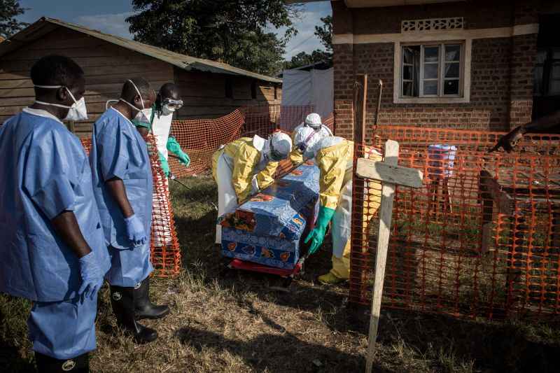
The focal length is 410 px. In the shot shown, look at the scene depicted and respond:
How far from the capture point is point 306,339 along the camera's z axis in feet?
10.8

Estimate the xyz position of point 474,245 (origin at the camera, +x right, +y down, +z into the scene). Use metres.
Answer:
(2.46, 0.75, 5.20)

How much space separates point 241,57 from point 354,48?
64.0ft

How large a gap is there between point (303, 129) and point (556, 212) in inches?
97.0

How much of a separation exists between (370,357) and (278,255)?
158 cm

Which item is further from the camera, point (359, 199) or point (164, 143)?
point (164, 143)

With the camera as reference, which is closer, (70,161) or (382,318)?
(70,161)

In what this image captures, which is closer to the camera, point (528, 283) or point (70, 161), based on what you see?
point (70, 161)

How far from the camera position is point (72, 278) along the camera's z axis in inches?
85.7

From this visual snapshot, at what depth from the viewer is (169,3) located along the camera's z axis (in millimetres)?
22844

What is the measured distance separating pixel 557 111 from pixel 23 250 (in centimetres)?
373

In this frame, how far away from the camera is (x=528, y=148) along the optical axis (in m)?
7.45

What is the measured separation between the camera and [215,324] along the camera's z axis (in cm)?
351

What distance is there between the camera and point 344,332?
3.36 metres

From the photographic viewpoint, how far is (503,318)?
3.45m

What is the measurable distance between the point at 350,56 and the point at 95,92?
7886mm

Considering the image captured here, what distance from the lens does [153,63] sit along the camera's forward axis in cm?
1197

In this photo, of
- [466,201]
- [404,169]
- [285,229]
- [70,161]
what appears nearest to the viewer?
[70,161]

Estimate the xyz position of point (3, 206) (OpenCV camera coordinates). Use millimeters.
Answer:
(-1418, 104, 2107)

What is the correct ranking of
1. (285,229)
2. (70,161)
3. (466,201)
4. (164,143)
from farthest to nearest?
(466,201) → (164,143) → (285,229) → (70,161)

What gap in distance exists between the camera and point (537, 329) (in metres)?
3.24

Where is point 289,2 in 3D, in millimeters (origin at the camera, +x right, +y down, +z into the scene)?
(201, -3923, 8742)

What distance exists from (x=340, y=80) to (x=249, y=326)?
667cm
